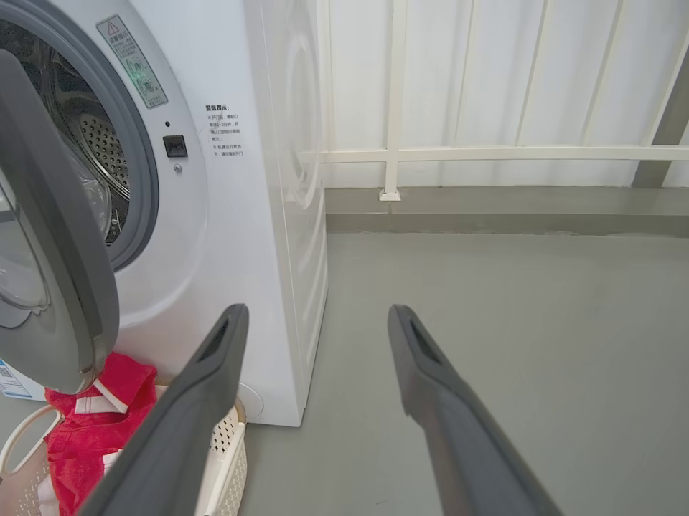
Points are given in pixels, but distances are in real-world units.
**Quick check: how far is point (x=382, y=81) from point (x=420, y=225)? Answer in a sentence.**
The vector from point (x=382, y=81) to point (x=420, y=225) has a length of 1.7 feet.

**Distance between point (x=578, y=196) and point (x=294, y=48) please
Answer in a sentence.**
As the crow flies, point (x=578, y=196) to point (x=294, y=48) is 4.1 feet.

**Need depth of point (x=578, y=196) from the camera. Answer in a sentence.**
Point (x=578, y=196) lies at roughly 4.5 feet from the camera.

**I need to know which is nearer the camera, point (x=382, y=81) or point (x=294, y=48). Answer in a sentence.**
Comparing how far point (x=382, y=81) and point (x=294, y=48) are from the camera, the nearer is point (x=294, y=48).

